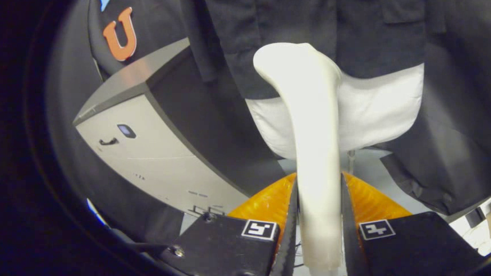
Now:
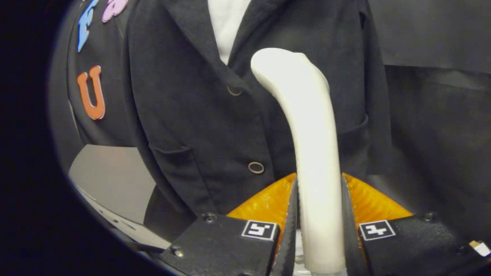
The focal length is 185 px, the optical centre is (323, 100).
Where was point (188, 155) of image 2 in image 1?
out of view
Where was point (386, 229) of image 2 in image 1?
on the gripper
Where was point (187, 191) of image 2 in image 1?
[233, 13]
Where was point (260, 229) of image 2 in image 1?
on the gripper
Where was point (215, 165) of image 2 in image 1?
out of view
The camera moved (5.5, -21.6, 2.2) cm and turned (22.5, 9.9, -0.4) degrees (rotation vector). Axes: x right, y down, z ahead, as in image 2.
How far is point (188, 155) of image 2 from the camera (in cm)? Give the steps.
Same point in image 1: out of view, so can't triangulate
Depth ≈ 19.0 cm
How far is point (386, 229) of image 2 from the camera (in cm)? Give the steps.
Same point in image 1: it moves with the camera, so can't triangulate
Depth ≈ 5.6 cm
